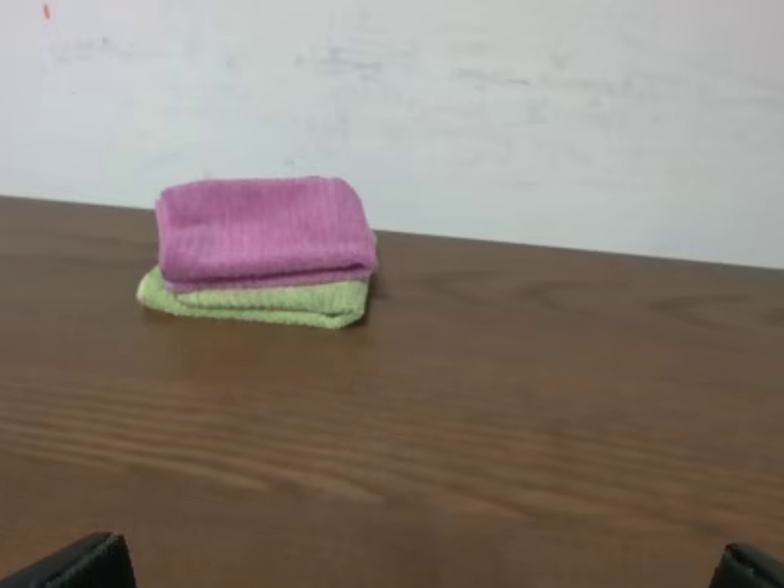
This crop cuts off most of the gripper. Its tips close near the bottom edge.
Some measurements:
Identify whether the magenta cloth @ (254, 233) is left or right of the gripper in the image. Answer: Left.
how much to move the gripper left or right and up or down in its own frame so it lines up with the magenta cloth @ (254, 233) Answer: 12 centimetres left / 6 centimetres down.
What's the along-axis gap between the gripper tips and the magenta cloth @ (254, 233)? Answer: About 39 centimetres.
